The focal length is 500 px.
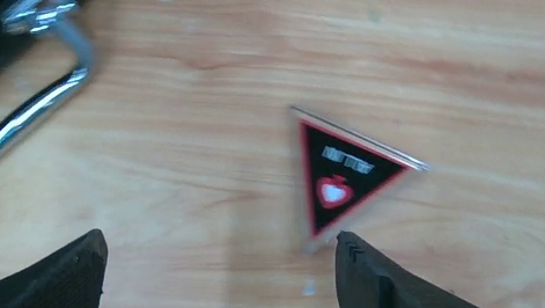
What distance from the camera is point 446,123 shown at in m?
0.242

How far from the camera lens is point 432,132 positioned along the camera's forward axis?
0.241m

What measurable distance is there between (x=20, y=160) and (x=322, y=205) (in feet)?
0.487

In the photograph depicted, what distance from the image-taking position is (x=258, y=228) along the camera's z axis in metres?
0.233

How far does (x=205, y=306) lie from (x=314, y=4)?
156mm

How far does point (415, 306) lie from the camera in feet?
0.296

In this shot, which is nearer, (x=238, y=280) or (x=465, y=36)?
(x=238, y=280)

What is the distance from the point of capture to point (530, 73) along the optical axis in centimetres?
24.6

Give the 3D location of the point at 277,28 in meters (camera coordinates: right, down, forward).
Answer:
(0.002, -0.062, 0.250)

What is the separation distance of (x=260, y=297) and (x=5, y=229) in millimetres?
128

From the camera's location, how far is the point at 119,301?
0.226 m

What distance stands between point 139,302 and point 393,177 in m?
0.131

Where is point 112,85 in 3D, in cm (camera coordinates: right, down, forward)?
(-8.0, -3.4, 24.4)

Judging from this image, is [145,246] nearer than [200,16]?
Yes

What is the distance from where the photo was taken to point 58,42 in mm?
247

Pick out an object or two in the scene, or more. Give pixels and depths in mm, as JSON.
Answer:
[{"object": "case handle", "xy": [5, 125], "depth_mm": 231}, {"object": "dark triangle", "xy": [346, 180], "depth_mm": 230}]

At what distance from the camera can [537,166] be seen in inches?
9.39
